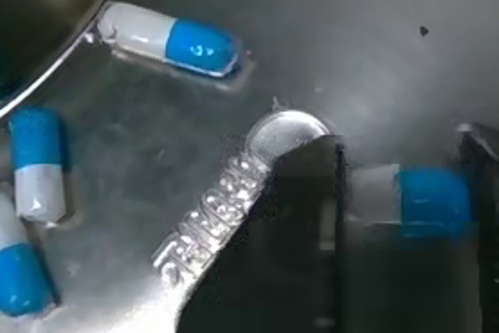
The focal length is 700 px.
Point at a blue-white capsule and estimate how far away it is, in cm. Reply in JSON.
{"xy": [188, 44], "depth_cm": 11.7}
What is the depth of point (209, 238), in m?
0.114
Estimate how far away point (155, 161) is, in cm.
11.6
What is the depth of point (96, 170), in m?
0.115
